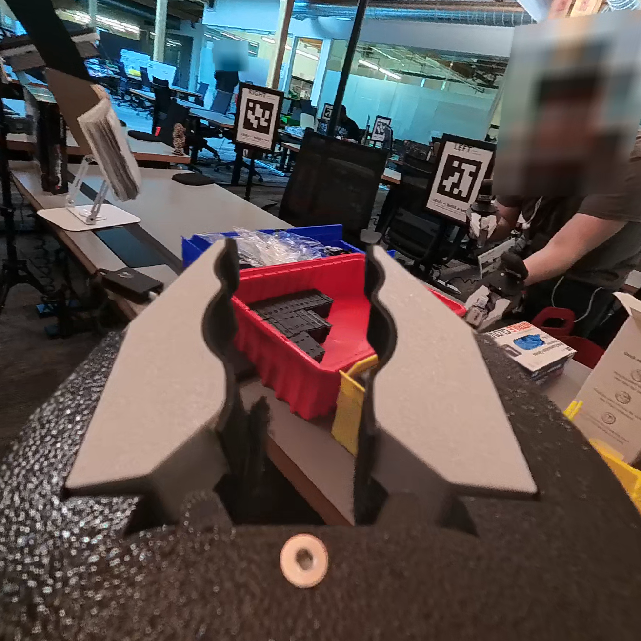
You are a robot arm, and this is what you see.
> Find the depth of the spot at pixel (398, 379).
8.3 centimetres
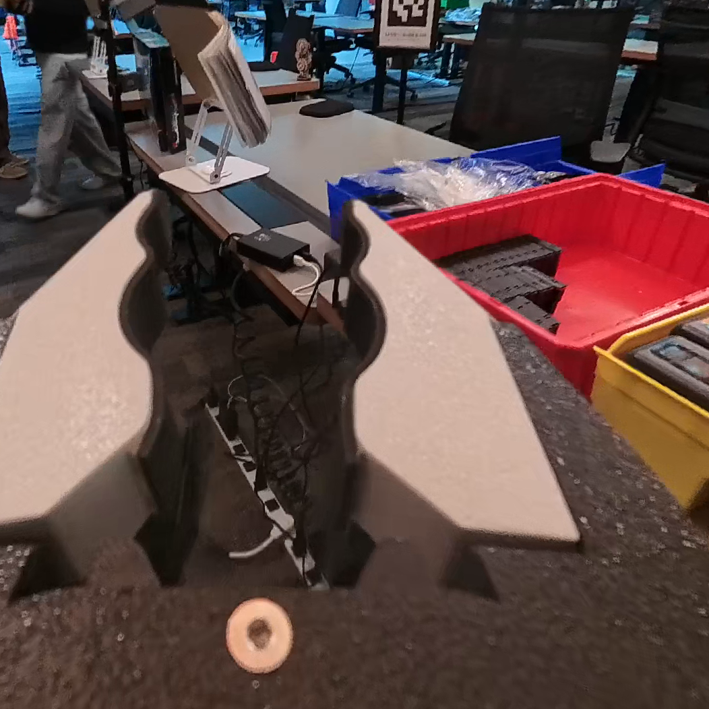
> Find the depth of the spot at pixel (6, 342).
7.9 centimetres
